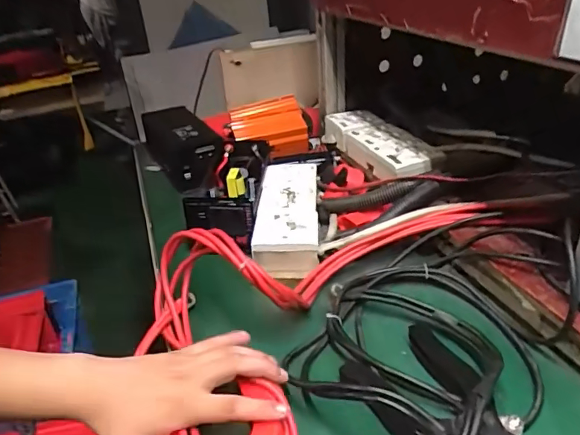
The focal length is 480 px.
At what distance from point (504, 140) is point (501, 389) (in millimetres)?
454

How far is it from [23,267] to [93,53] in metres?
0.938

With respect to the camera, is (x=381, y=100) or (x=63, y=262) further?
(x=63, y=262)

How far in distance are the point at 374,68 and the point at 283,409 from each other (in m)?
0.752

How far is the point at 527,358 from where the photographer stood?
49.1cm

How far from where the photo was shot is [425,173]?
27.12 inches

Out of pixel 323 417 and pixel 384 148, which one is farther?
pixel 384 148

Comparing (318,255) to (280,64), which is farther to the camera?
(280,64)

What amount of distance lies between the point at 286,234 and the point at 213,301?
0.126m

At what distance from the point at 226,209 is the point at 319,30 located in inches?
14.99

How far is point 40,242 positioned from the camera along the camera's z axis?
197.7 cm

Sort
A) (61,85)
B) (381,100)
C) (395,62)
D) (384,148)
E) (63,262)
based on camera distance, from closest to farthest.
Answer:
(384,148), (395,62), (381,100), (61,85), (63,262)

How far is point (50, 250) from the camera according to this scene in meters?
1.963

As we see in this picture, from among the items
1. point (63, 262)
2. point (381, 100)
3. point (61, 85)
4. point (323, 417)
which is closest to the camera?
point (323, 417)

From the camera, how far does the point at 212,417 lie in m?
0.414

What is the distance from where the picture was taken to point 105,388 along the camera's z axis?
413mm

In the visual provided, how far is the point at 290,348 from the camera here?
54.1cm

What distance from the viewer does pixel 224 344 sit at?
0.475 m

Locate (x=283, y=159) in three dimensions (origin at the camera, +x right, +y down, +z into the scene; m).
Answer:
(-0.011, -0.103, 0.860)

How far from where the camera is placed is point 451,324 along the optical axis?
51.8cm

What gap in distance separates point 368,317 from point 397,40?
1.861ft

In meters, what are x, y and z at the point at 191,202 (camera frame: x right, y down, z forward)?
(-0.137, -0.021, 0.671)

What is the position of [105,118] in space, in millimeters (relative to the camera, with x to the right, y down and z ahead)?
(-799, -430, 2088)
